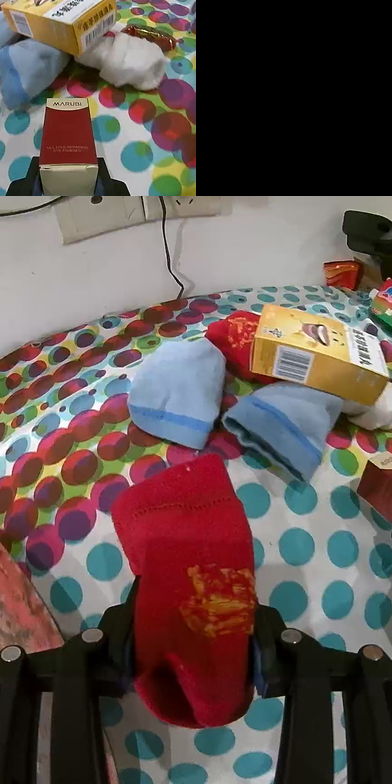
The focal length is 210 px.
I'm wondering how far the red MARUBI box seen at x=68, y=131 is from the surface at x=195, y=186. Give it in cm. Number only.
9.1
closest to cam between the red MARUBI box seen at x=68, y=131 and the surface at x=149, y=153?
red MARUBI box seen at x=68, y=131
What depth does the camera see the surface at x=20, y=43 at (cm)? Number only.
16.9
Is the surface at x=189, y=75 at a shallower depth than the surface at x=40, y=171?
No.
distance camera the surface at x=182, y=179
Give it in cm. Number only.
12.9
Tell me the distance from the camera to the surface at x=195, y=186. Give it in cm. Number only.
11.7
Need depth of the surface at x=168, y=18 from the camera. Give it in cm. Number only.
23.3
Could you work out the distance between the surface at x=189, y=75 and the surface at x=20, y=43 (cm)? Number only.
15.6
